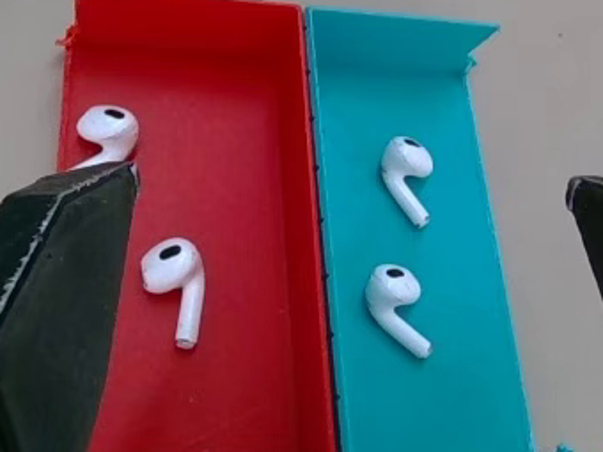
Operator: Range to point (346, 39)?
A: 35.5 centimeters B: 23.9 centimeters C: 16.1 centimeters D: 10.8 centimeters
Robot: B
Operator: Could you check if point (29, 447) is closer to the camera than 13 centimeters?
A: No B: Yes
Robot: B
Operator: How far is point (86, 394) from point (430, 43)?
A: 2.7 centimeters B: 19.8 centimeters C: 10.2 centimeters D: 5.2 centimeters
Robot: B
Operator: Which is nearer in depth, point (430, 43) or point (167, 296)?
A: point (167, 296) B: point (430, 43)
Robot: A
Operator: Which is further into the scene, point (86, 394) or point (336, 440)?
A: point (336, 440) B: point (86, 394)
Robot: A
